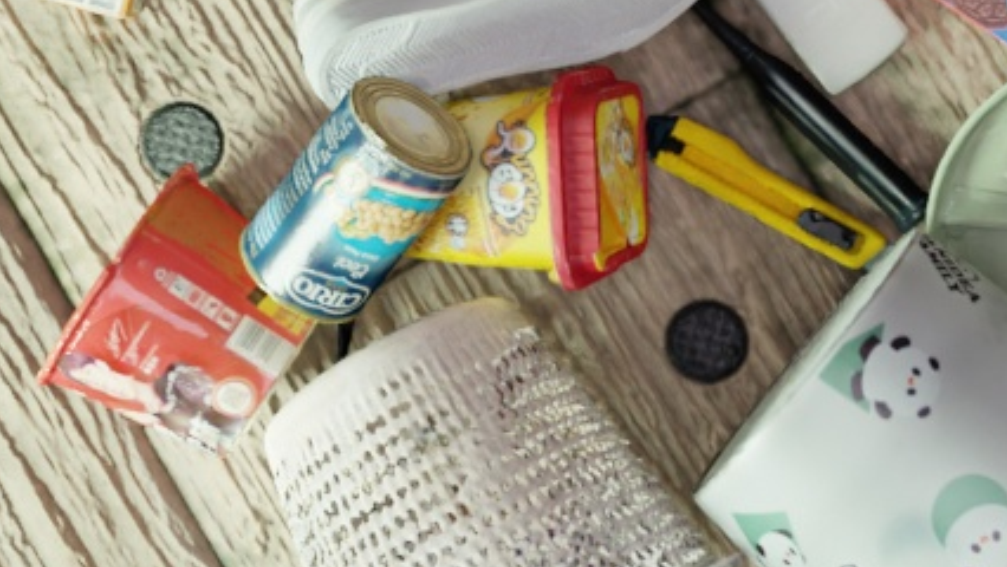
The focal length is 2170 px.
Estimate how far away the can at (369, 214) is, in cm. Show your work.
Edges: (435, 97), (277, 303)
Actual size ≈ 13.4 cm
Size in pixels = sqrt((435 - 277)^2 + (303 - 97)^2) = 260 px
Distance from the camera = focal length * actual size / size in pixels = 2170 * 13.4 / 260 = 111.8 cm
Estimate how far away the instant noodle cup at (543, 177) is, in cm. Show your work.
Edges: (410, 249), (644, 249)
Actual size ≈ 12.8 cm
Size in pixels = 644 - 410 = 234 px
Distance from the camera = focal length * actual size / size in pixels = 2170 * 12.8 / 234 = 118.7 cm
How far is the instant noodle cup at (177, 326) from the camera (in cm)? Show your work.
Edges: (196, 171), (46, 385)
Actual size ≈ 14.1 cm
Size in pixels = sqrt((196 - 46)^2 + (385 - 171)^2) = 261 px
Distance from the camera = focal length * actual size / size in pixels = 2170 * 14.1 / 261 = 117.2 cm
